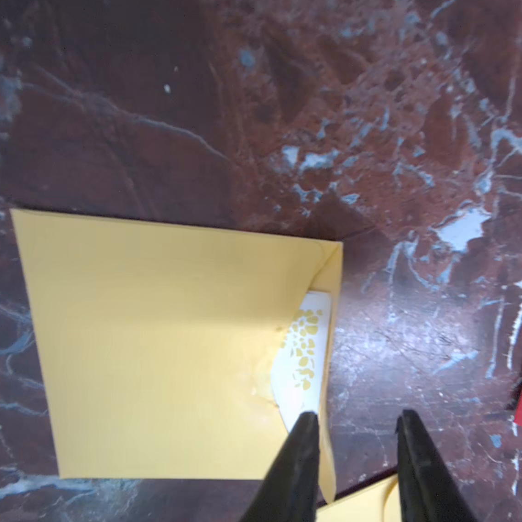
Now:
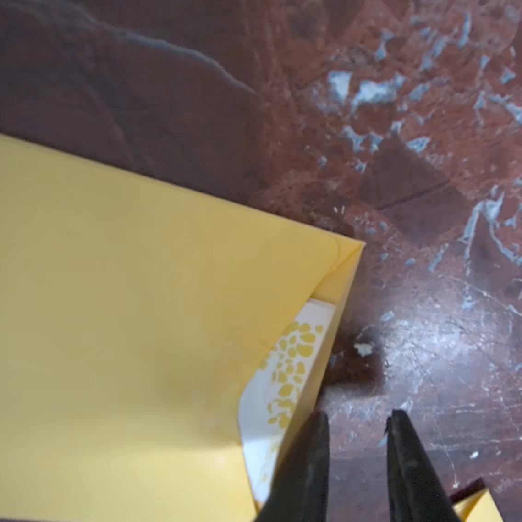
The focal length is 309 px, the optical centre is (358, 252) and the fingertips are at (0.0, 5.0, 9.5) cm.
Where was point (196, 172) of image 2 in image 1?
[184, 212]
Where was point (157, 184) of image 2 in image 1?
[166, 226]
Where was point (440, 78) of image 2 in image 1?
[366, 152]
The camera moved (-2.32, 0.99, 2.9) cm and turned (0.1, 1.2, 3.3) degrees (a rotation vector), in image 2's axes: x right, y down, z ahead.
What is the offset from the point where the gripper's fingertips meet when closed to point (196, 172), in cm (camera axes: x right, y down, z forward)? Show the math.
Same point in image 1: (184, 212)
Lens distortion: small
Corrected for the turn = (184, 212) rotated by (-0.1, -1.2, -3.3) degrees = (173, 222)
Parallax in y = 222 - 172 = 50 px
Pixels from centre = 222 - 252 = -30 px
Depth = (focal length * move down - pixels from centre * move ahead) / parallax = (309 * 0.99 - (-30) * 2.9) / 50 = (305.91 - (-87)) / 50 = 392.91 / 50 = 7.9 cm
Right of the camera = (x - centre x) * depth / focal length = (196 - 358) * 7.9 / 309 = -4.1 cm
Down from the camera = (y - centre y) * depth / focal length = (172 - 252) * 7.9 / 309 = -2.0 cm
From the fingertips = (right, down, depth) - fingertips = (-4.1, -2.0, 7.9) - (0.0, 5.0, 9.5) = (-4.1, -7.0, -1.6) cm
If I closed now, would that point be between the fingertips? no
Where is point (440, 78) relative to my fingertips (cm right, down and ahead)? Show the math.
Same point in image 1: (366, 152)
Lens distortion: small
Corrected for the turn = (366, 152) rotated by (-0.1, -1.2, -3.3) degrees = (354, 152)
Parallax in x = 354 - 440 = -86 px
Pixels from centre = 354 - 358 = -4 px
Depth = (focal length * move right - pixels from centre * move ahead) / parallax = (309 * (-2.32) - (-4) * 2.9) / (-86) = (-716.88 - (-11.6)) / (-86) = -705.28 / (-86) = 8.2 cm
Right of the camera ~ 2.2 cm
Down from the camera ~ -4.3 cm
From the fingertips = (right, down, depth) - fingertips = (2.2, -4.3, 8.2) - (0.0, 5.0, 9.5) = (2.2, -9.3, -1.3) cm
If I closed now, would that point be between the fingertips? no
